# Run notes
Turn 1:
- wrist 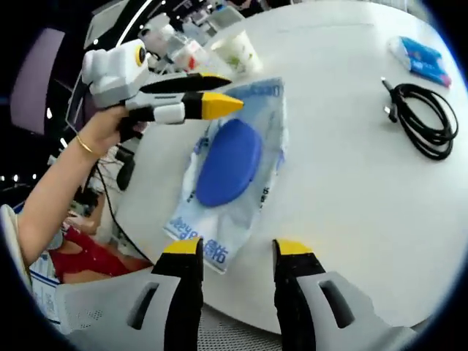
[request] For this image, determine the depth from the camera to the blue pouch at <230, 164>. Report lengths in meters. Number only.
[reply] 0.161
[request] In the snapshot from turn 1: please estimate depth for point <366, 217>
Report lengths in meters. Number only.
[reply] 0.085
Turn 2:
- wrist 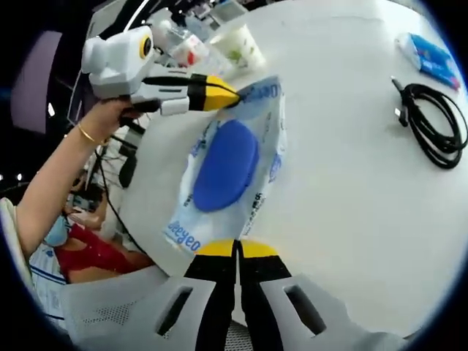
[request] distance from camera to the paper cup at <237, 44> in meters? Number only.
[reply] 0.173
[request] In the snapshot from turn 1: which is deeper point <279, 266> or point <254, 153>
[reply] point <254, 153>
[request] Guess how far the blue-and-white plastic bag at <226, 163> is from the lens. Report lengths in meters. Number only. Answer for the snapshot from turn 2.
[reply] 0.158
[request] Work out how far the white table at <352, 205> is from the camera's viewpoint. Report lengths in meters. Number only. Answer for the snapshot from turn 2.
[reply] 0.091
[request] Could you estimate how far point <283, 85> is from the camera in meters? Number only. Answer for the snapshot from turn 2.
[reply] 0.170
